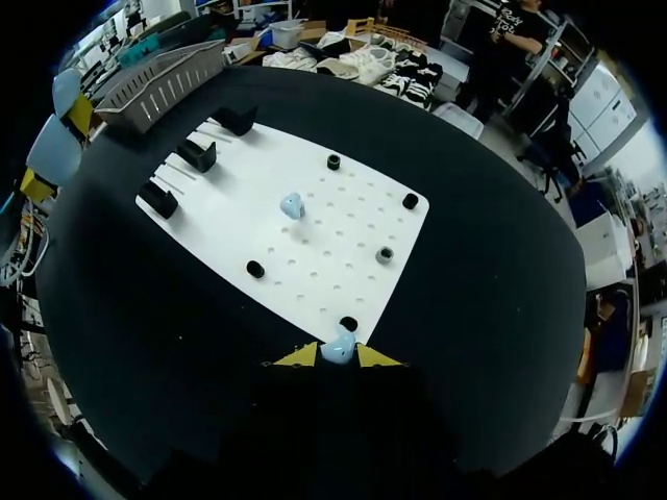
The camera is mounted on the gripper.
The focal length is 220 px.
measured depth of the point at (210, 266) (centimeters)	16.3
the point at (469, 218) z-depth (centimeters)	20.7
straight-line distance the point at (469, 218) to the point at (405, 86) (centimeters)	68.5
the point at (460, 418) observed depth (centimeters)	14.7
distance camera to the point at (414, 295) (centimeters)	17.7
depth at the point at (229, 133) (centimeters)	20.5
